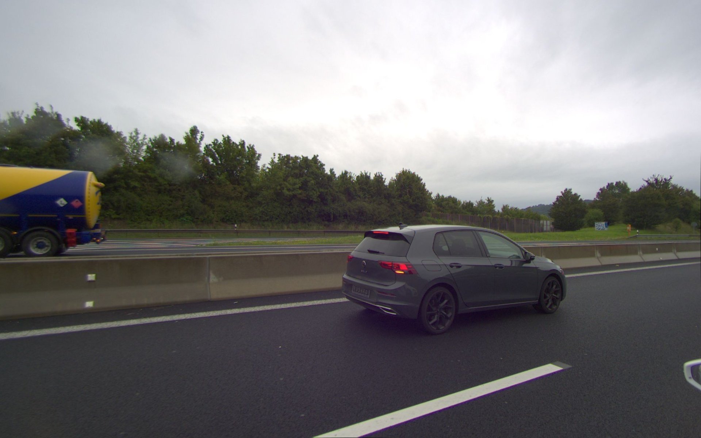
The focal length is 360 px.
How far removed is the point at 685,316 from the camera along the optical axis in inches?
239

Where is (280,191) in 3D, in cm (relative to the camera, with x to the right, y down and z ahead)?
(-1014, -399, 5034)

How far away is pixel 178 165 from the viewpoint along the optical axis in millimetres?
42530

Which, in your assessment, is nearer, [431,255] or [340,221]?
[431,255]

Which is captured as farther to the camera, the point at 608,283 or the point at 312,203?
the point at 312,203

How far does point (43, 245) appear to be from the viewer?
13.4m

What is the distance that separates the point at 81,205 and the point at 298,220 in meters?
36.8

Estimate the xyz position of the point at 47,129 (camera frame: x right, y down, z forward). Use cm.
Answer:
(-2930, -849, 3449)

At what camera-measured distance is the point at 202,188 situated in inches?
1757

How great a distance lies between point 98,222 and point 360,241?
14.5m

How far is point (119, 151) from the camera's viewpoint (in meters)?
40.2

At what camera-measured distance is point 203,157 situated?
144 feet

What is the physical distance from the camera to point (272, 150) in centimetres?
5374

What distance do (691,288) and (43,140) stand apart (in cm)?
4425

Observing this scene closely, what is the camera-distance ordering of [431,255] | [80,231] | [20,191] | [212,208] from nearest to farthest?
[431,255] → [20,191] → [80,231] → [212,208]

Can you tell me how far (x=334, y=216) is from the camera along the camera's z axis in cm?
5562

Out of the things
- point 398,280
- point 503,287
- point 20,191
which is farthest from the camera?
point 20,191

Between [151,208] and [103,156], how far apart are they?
6.99m

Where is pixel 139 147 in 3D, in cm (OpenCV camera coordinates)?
(-2360, -790, 3963)

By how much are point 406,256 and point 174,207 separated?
4094 cm

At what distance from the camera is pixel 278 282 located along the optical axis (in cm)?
731

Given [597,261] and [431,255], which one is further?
[597,261]

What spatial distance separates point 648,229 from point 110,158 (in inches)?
3031
